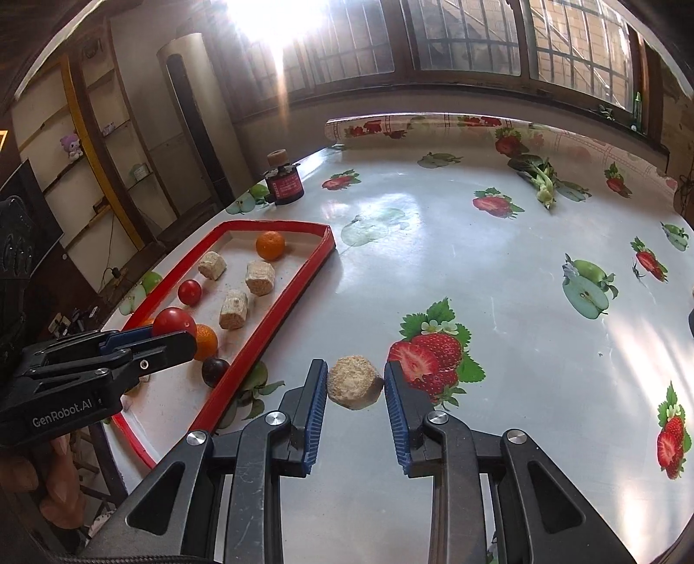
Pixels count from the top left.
- gripper aperture needed for the beige chunk at (355, 384)?
- 0.025 m.
- Need the farther of the printed strawberry at (446, 349) and the beige chunk at (355, 384) from the camera.
- The printed strawberry.
- At what distance from the camera does the red-rimmed tray at (304, 235) appear?
- 0.318 m.
- Report the point-to-point distance between the beige chunk at (355, 384) and the printed strawberry at (446, 349).
- 0.111 m.
